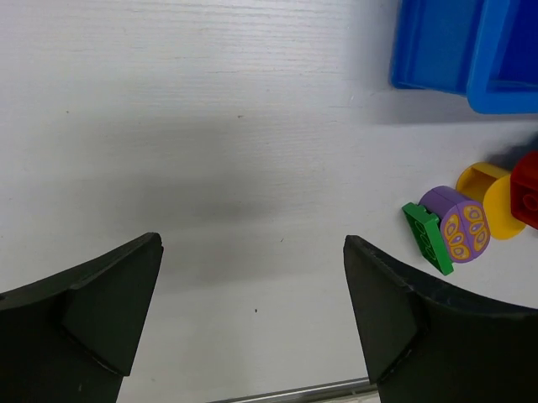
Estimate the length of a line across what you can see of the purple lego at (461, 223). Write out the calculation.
Actual size: about 6.8 cm
Endpoints: (440, 186), (479, 254)
Size in the image = sqrt((479 - 440)^2 + (254 - 186)^2) = 78 px
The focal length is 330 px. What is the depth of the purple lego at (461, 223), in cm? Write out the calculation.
Distance from the camera = focal length * actual size / size in the image = 330 * 6.8 / 78 = 28.8 cm
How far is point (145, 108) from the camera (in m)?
0.214
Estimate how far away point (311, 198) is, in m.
0.263
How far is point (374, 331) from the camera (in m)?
0.108
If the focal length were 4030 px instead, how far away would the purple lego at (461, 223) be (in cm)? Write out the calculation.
Distance from the camera = focal length * actual size / size in the image = 4030 * 6.8 / 78 = 351.3 cm
